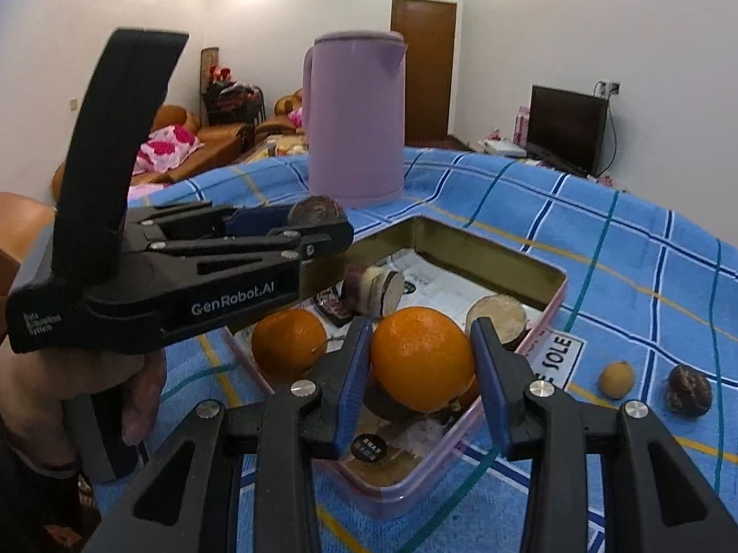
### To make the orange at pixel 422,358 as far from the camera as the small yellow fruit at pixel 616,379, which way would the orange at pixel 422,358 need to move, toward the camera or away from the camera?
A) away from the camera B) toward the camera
A)

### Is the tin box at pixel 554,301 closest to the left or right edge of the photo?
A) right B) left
A)

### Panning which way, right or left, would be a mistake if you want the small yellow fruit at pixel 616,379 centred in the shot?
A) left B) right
A)

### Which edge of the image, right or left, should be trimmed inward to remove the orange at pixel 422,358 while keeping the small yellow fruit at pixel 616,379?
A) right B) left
B)

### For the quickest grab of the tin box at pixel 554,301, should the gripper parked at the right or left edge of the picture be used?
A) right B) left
A)

